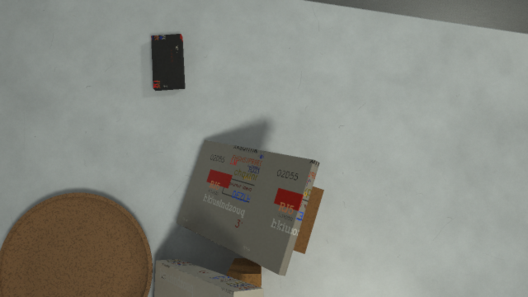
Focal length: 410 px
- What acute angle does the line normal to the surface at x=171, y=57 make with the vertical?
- 0°.
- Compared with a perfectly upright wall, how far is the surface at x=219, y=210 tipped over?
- 44°.
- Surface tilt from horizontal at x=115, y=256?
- 0°.
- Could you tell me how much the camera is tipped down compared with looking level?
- 82°.
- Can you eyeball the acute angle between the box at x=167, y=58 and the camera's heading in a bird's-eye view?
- 3°.
